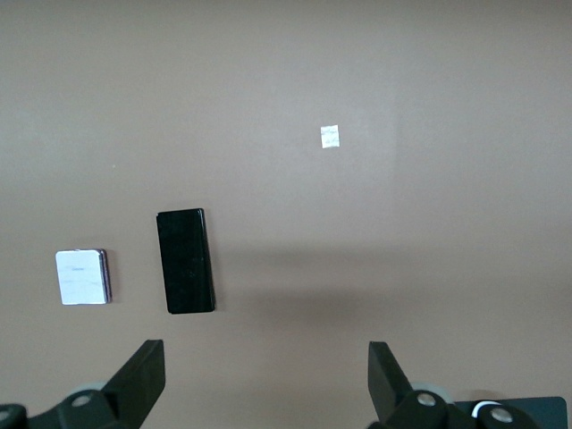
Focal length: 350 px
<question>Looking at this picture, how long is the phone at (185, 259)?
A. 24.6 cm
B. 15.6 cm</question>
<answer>B</answer>
